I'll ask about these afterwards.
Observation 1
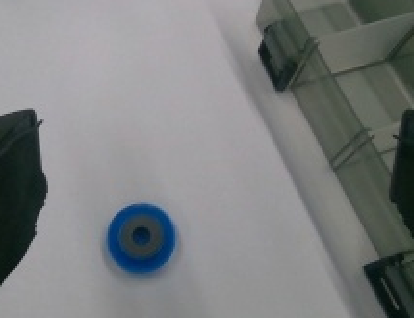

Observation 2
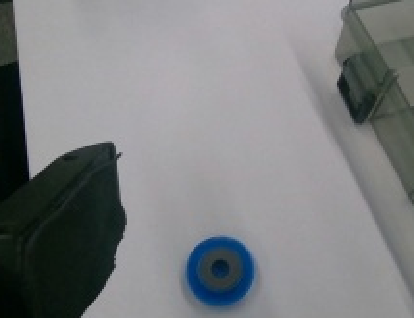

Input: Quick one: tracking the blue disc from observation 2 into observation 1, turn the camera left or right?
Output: left
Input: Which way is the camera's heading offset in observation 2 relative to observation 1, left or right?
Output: left
